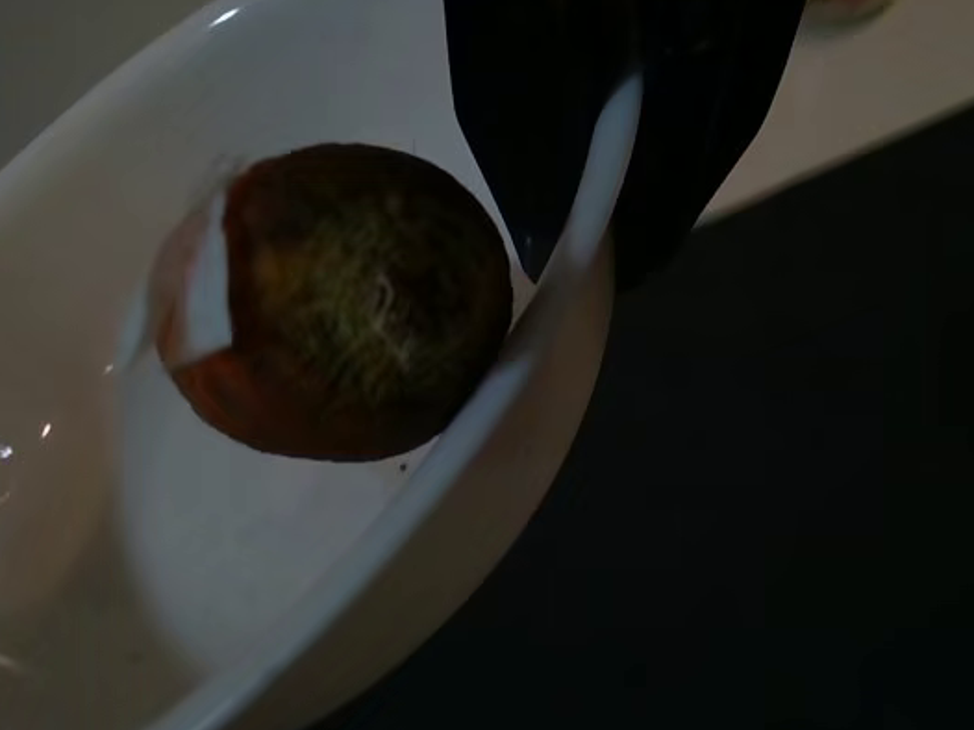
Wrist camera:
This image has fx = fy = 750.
width of the round brown fruit, in mm?
Roughly 27 mm.

How far into the scene is the round brown fruit, counting from the camera, in mm?
70 mm or so.

